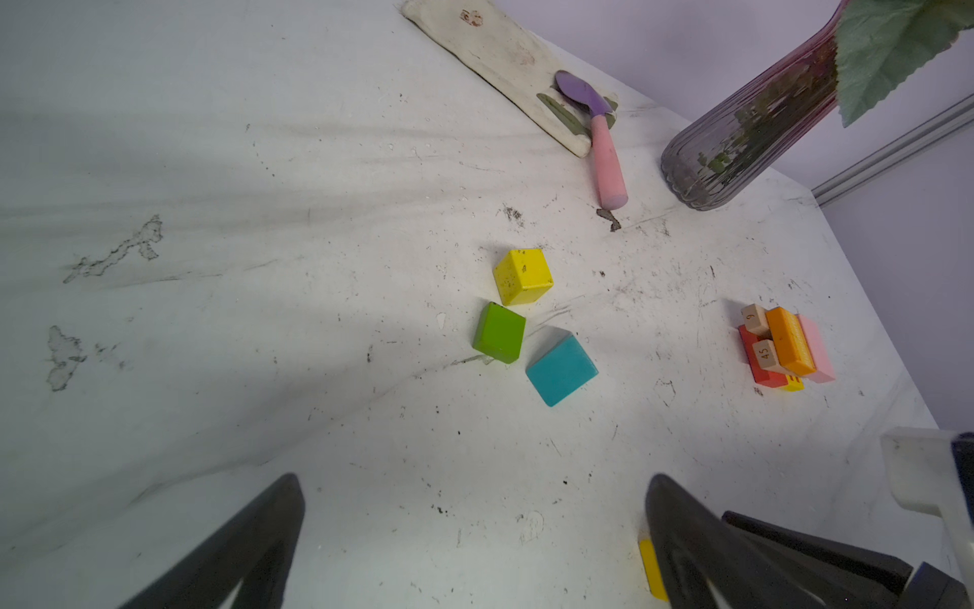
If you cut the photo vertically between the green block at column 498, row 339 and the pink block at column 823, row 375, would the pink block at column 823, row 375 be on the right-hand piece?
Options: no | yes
yes
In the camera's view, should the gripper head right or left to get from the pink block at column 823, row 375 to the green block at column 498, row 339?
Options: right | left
left
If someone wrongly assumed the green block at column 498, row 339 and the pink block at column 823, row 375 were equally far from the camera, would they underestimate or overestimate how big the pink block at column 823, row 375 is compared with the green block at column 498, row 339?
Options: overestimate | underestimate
underestimate
